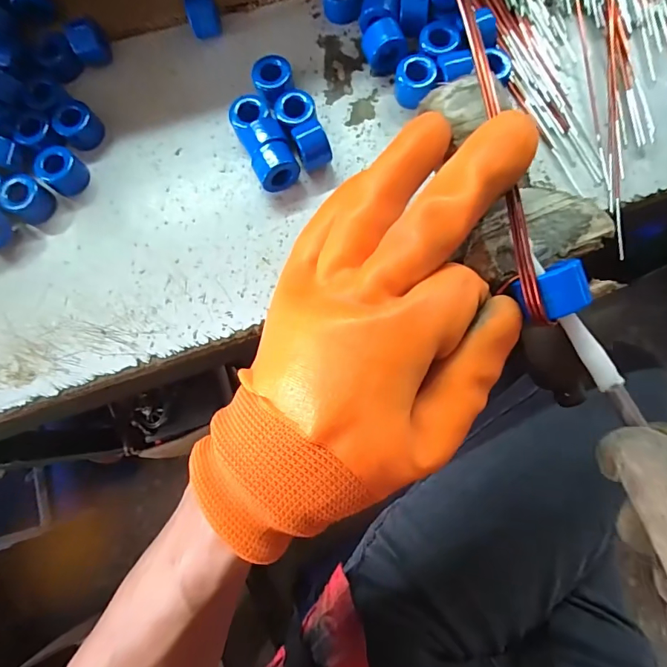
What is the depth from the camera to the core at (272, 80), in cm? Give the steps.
Edge pixels: (256, 91), (288, 61)
Physical size across the line of sight ≈ 3.0 cm
Size in the image = sqrt((288 - 256)^2 + (91 - 61)^2) = 44 px
Focal length ≈ 440 px
Depth = focal length * physical size / size in the image = 440 * 3.0 / 44 = 30.0 cm
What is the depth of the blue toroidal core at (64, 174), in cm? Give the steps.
Edge pixels: (38, 153), (85, 189)
Physical size across the line of sight ≈ 4.0 cm
Size in the image = sqrt((85 - 38)^2 + (189 - 153)^2) = 59 px
Depth = focal length * physical size / size in the image = 440 * 4.0 / 59 = 29.8 cm
